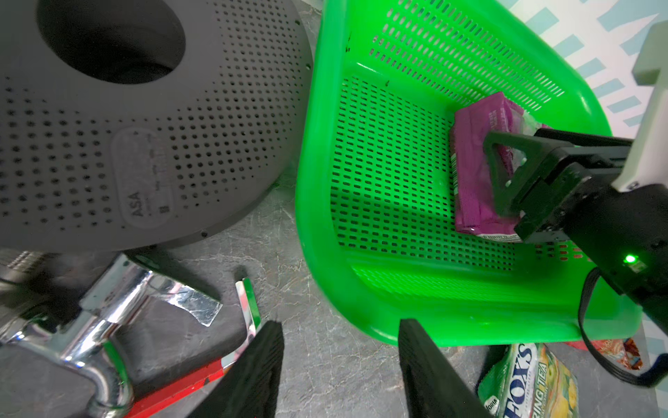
[request] Which direction, right or left as seen in the image, should the purple candy pack located at (495, 114) be nudged to get it farther from the grey perforated disc located at (154, 96)?
[reply] right
[request] Someone meant to say 'the right one' of the grey perforated disc located at (154, 96) and the purple candy pack located at (495, 114), as the camera sees them, but said 'the left one' by mistake. Which did they intend, the purple candy pack located at (495, 114) or the grey perforated disc located at (154, 96)?
[reply] the purple candy pack
[request] Sweeping a ruler's edge top-to-bottom across the picture, which object does it meet first, the chrome tap located at (75, 344) or the purple candy pack located at (495, 114)?
[reply] the purple candy pack
[request] If the purple candy pack located at (495, 114) is ranked as more distant from the camera than the chrome tap located at (75, 344), is that ranking correct or wrong?
[reply] correct
[request] If only the right half of the picture were kept, would the chrome tap located at (75, 344) be cropped out?
[reply] yes
[request] Would the purple candy pack located at (495, 114) need a longer hook than the chrome tap located at (75, 344) to pull it in to the camera?
[reply] yes
